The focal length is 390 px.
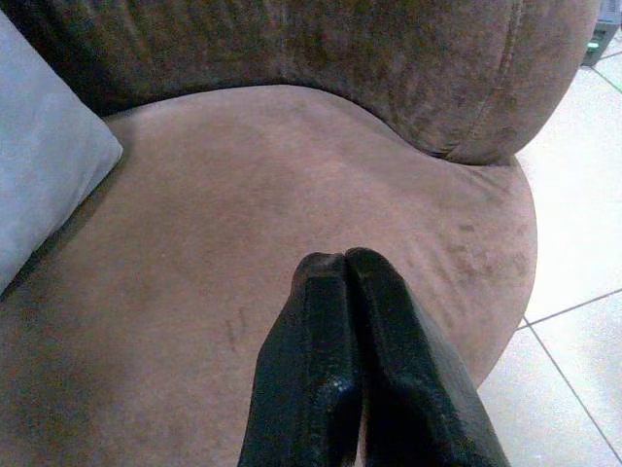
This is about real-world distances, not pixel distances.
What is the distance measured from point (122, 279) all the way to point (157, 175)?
13.5cm

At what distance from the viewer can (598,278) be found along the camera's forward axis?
75.5 centimetres

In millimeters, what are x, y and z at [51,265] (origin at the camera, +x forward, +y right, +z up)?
(401, -262, -36)

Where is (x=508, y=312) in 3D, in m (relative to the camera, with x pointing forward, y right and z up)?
(0.374, 0.189, -0.079)

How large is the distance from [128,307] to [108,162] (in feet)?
0.649

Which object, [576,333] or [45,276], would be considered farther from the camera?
[576,333]

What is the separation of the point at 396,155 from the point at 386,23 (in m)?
0.137

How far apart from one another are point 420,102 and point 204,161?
0.250 metres

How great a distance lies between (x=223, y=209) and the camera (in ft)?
1.355

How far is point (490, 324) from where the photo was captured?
0.364 metres

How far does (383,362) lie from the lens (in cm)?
6.1

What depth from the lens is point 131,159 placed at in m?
0.484

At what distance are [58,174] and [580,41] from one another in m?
0.503

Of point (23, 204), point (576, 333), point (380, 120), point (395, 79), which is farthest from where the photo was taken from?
point (576, 333)

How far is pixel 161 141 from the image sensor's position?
495 millimetres

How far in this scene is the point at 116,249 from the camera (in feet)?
1.314

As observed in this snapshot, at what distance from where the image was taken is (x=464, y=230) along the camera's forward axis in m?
0.399

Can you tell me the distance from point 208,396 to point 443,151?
1.129 feet

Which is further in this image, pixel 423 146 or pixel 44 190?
pixel 423 146

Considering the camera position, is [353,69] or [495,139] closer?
[495,139]

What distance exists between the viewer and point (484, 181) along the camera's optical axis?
44.0cm

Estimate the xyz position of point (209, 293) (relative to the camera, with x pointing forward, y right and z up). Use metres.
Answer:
(0.363, -0.092, -0.058)

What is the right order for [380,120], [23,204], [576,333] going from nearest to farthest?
1. [23,204]
2. [380,120]
3. [576,333]
